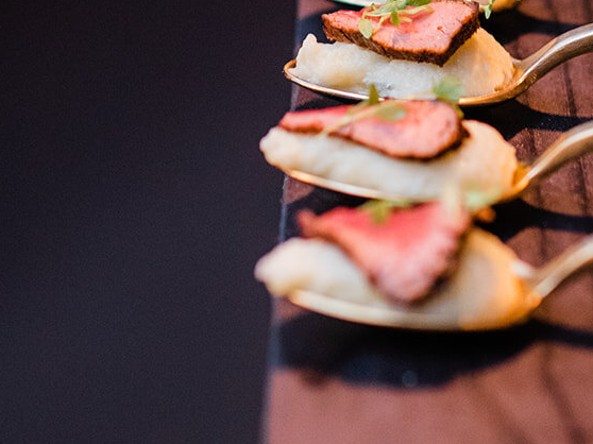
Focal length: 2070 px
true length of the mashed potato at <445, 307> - 4.9 cm.
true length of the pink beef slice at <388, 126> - 3.4 cm.
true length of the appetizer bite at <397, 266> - 4.6 cm.
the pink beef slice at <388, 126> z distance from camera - 38.9 cm.
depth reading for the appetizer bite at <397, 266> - 36.6 cm.
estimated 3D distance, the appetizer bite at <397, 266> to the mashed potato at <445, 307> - 1.1 cm.
